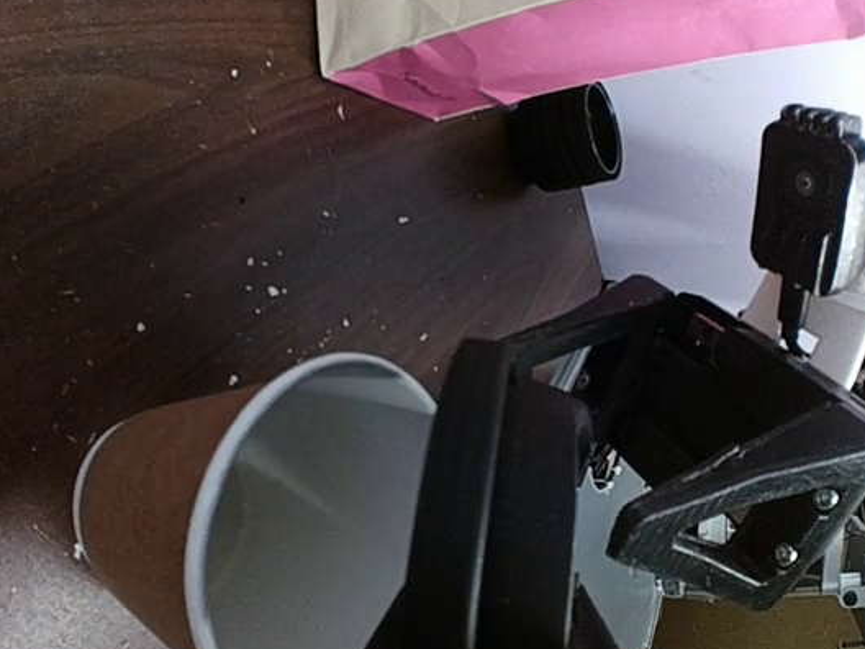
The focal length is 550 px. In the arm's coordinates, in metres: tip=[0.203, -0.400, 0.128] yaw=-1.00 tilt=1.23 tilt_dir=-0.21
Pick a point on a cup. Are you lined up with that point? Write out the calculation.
Cup: pixel (243, 518)
Where the gripper would land, going straight down: (159, 536)
Gap right in the image ≈ 0.030 m
Gap up in the image ≈ 0.007 m
Image right, in the arm's axes = (cos(yaw), sin(yaw)) = (cos(-1.00), sin(-1.00)) = (0.540, -0.841)
Image up, in the arm's axes = (-sin(yaw), cos(yaw)) = (0.841, 0.540)
Move = gap right × image right + gap up × image up = 0.030 × (0.540, -0.841) + 0.007 × (0.841, 0.540) = (0.022, -0.021) m
Goal = tip + move = (0.203, -0.400) + (0.022, -0.021) = (0.225, -0.421) m
Length of the move = √(0.022² + (-0.021)²) = 0.030 m
Lined up (within 0.02 m)? 0.030 ≥ 0.02, so no
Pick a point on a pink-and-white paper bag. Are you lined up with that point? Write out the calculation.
Pink-and-white paper bag: pixel (446, 18)
Where the gripper would land, going straight down: (159, 536)
Gap right in the image ≈ 0.042 m
Gap up in the image ≈ 0.206 m
Image right, in the arm's axes = (cos(yaw), sin(yaw)) = (cos(-1.00), sin(-1.00)) = (0.540, -0.841)
Image up, in the arm's axes = (-sin(yaw), cos(yaw)) = (0.841, 0.540)
Move = gap right × image right + gap up × image up = 0.042 × (0.540, -0.841) + 0.206 × (0.841, 0.540) = (0.196, 0.076) m
Goal = tip + move = (0.203, -0.400) + (0.196, 0.076) = (0.399, -0.324) m
Length of the move = √(0.196² + 0.076²) = 0.210 m
Lined up (within 0.02 m)? 0.210 ≥ 0.02, so no
